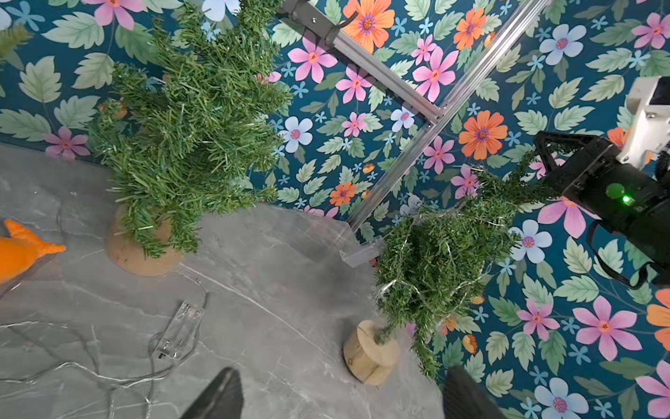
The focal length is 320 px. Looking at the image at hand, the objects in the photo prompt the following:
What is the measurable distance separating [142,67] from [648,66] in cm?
89.6

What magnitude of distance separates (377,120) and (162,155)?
55.2 cm

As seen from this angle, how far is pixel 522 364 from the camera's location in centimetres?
66.7

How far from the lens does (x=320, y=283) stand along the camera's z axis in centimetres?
71.1

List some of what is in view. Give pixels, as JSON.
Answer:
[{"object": "string light", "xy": [56, 360]}]

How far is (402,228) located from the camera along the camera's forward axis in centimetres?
45.8

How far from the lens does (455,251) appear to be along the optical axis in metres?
0.41

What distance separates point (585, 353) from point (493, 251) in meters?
0.38

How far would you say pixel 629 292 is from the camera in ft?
1.82

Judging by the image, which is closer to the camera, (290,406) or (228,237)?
(290,406)

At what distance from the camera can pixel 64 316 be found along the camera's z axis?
0.39 meters

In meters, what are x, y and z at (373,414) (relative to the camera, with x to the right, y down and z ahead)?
(0.068, 0.332, 0.558)

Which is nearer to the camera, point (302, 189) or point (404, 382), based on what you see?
point (404, 382)

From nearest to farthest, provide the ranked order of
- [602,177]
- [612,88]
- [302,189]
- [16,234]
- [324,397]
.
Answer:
1. [602,177]
2. [16,234]
3. [324,397]
4. [612,88]
5. [302,189]

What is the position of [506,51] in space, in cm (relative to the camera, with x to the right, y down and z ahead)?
(41.9, -36.2, 74.7)

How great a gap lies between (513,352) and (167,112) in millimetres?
764

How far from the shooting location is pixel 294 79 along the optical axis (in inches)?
25.15

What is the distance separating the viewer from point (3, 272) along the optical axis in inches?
13.95
